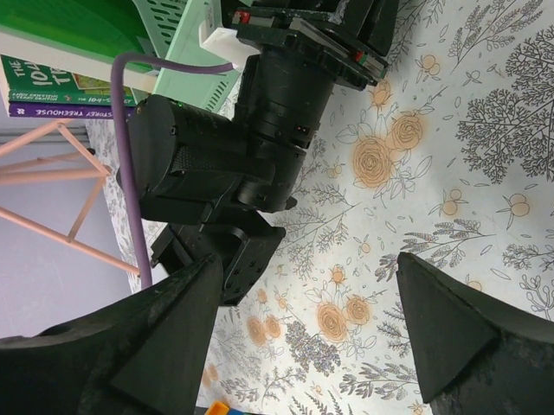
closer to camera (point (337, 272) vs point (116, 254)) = point (337, 272)
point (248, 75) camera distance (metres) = 0.272
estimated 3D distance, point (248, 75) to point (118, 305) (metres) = 0.215
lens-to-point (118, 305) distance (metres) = 0.093
